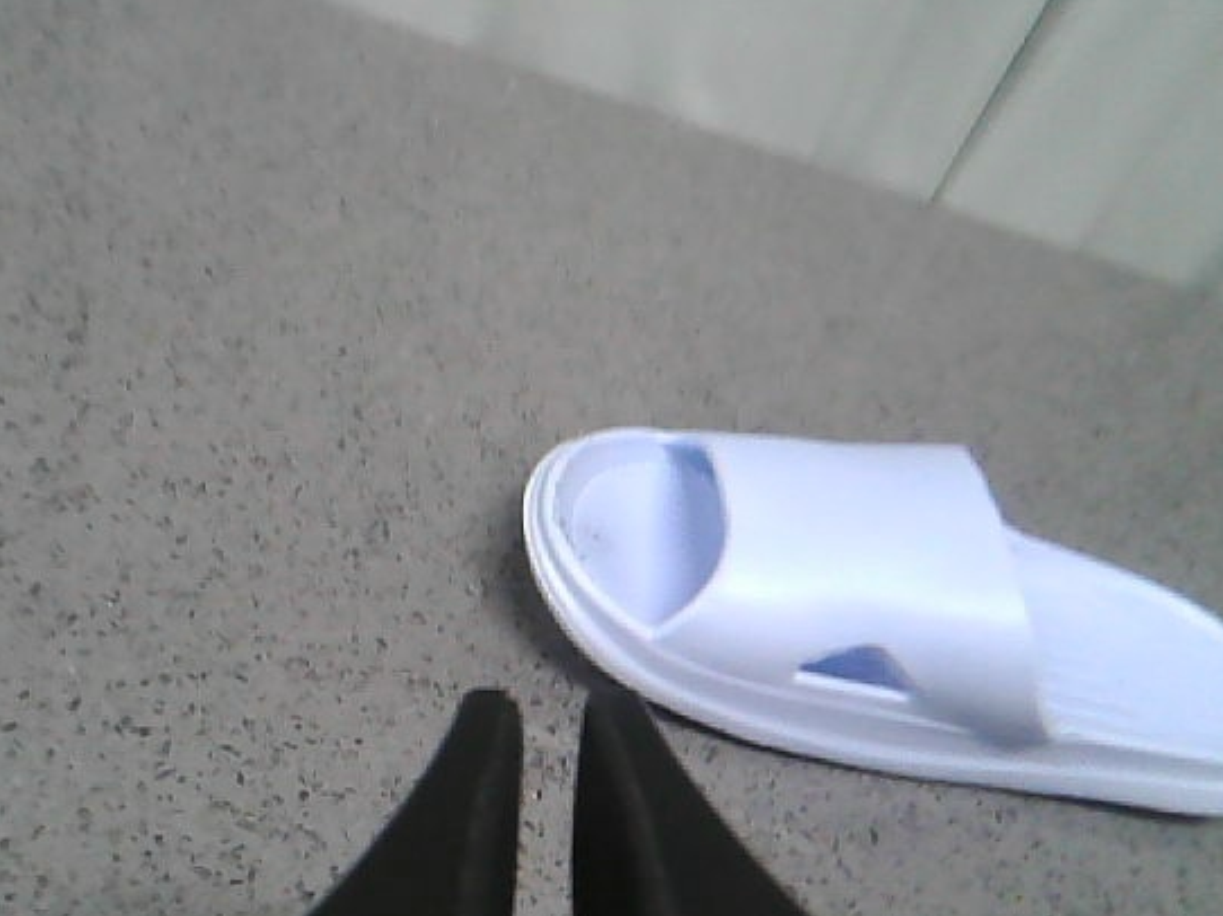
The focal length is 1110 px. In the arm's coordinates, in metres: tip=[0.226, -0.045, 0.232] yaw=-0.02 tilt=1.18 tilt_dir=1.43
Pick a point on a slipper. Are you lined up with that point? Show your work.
Slipper: at (838, 601)
Where the gripper would land if lowered vertically: below the picture
Offset right in the picture ≈ 0.103 m
Offset up in the picture ≈ 0.113 m
Picture right, in the arm's axes = (cos(yaw), sin(yaw)) = (cos(-0.02), sin(-0.02)) = (1.000, -0.020)
Picture up, in the arm's axes = (-sin(yaw), cos(yaw)) = (0.020, 1.000)
Move = offset right × picture right + offset up × picture up = 0.103 × (1.000, -0.020) + 0.113 × (0.020, 1.000) = (0.105, 0.111) m
New position = tip + move = (0.226, -0.045) + (0.105, 0.111) = (0.331, 0.066) m
Length of the move = √(0.105² + 0.111²) = 0.153 m
Lined up (within 0.02 m)? 0.153 ≥ 0.02, so no
